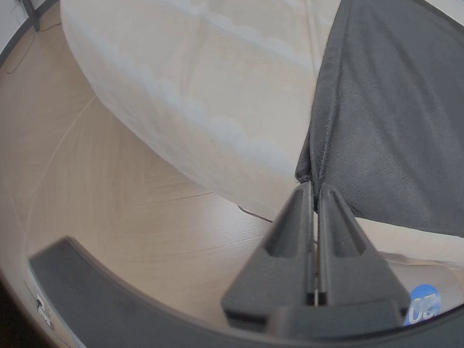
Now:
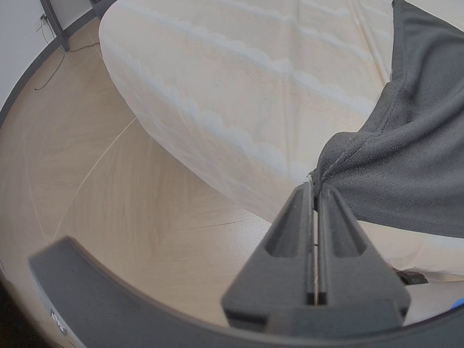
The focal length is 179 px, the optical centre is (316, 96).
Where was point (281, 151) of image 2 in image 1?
[175, 86]
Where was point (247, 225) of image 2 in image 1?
[201, 200]
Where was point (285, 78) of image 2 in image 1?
[198, 19]
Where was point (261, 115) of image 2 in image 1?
[165, 52]
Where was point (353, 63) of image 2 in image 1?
[279, 9]
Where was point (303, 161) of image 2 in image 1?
[194, 96]
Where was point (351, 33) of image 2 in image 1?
out of view
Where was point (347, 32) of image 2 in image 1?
out of view
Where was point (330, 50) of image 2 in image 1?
out of view
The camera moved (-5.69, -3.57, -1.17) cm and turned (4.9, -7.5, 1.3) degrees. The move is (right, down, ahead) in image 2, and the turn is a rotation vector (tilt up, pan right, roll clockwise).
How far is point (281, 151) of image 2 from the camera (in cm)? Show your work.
Match in image 1: (175, 86)
Lens distortion: too large to triangulate
Estimated depth ≈ 12.7 cm
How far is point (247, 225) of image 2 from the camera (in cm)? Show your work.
Match in image 1: (201, 200)
Lens distortion: too large to triangulate
Estimated depth ≈ 39.4 cm
